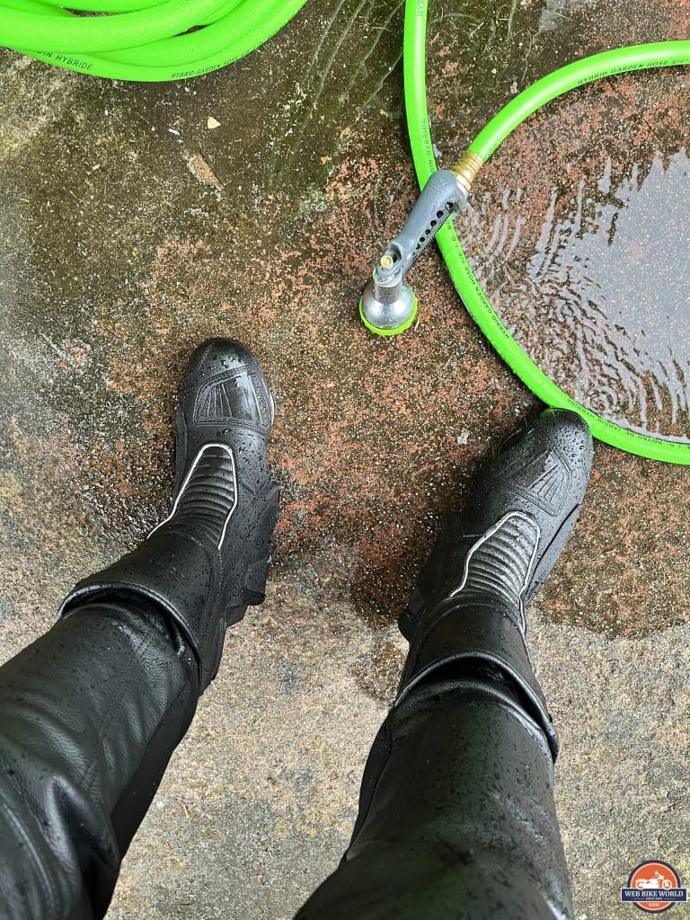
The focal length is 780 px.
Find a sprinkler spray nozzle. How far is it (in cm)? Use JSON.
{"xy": [406, 251], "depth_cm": 71.2}
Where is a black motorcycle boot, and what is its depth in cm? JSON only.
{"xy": [205, 509], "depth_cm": 82.6}
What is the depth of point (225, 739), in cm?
92.5
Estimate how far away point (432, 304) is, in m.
0.867
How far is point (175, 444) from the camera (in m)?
0.894
